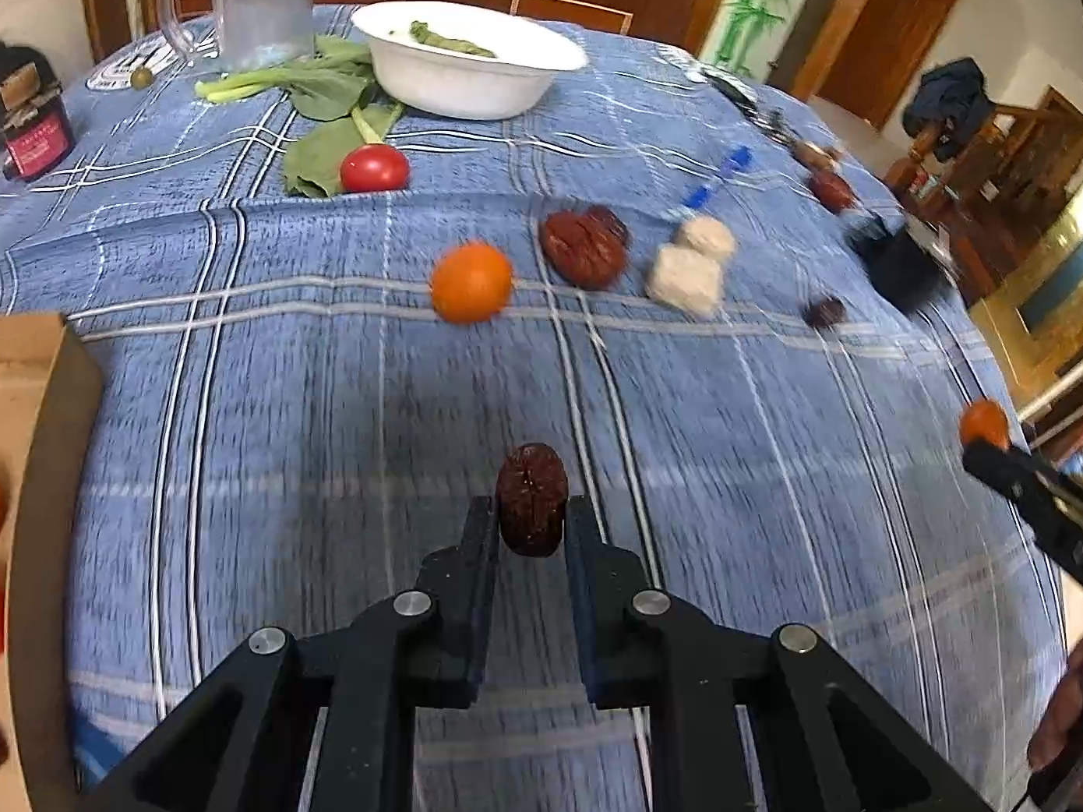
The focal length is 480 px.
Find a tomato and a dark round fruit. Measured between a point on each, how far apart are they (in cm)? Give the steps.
Tomato: pixel (375, 167), depth ≈ 19.6 cm
Dark round fruit: pixel (531, 487), depth ≈ 11.8 cm
Difference in the image plane ≈ 14.5 cm
Depth difference = 19.6 - 11.8 = 7.8 cm
Straight-line distance = sqrt(difference in the image plane^2 + depth difference^2) = sqrt(14.5^2 + 7.8^2) = 16.5 cm
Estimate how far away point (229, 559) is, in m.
0.12
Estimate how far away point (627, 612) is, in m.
0.07
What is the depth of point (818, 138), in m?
0.41
